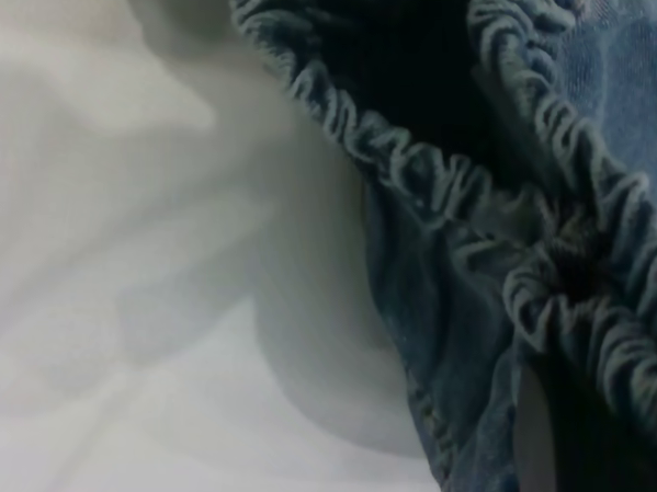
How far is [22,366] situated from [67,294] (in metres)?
0.019

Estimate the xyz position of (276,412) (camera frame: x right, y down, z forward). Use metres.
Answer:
(-0.016, 0.052, 0.208)

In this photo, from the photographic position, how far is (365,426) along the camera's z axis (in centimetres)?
24.1

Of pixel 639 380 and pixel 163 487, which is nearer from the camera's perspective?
pixel 639 380

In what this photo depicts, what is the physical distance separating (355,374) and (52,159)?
125mm

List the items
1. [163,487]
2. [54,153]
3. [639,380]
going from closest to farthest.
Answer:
[639,380], [54,153], [163,487]

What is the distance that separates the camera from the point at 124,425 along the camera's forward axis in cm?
17.4

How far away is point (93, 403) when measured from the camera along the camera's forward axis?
0.543 feet

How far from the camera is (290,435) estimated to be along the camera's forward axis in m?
0.216

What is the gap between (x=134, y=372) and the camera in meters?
0.170

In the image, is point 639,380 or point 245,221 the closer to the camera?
point 639,380

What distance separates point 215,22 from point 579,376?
0.106 meters

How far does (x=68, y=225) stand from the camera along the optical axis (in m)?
0.146

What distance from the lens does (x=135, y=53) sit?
14.2 cm

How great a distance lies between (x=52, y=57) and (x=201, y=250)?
57mm

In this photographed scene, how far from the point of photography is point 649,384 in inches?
4.18

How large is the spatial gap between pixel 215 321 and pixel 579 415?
0.346 ft

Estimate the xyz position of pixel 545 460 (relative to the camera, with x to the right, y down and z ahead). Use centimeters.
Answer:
(3.0, 2.9, 9.2)

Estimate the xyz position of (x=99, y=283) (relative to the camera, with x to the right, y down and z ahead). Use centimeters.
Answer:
(-5.2, 0.9, 15.5)

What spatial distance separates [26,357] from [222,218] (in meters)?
0.055

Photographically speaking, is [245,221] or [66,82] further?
[245,221]

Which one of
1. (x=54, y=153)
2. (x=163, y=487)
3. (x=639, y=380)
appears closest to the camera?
(x=639, y=380)

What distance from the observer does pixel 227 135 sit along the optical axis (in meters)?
0.163
